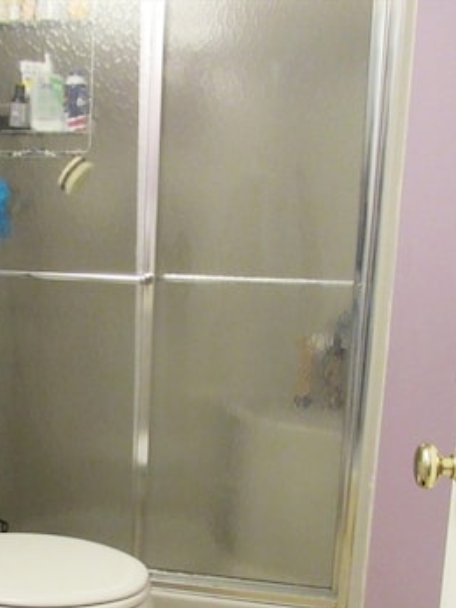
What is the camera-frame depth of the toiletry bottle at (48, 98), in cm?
231.2
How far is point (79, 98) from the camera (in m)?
2.299
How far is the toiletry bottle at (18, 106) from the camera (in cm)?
233.4
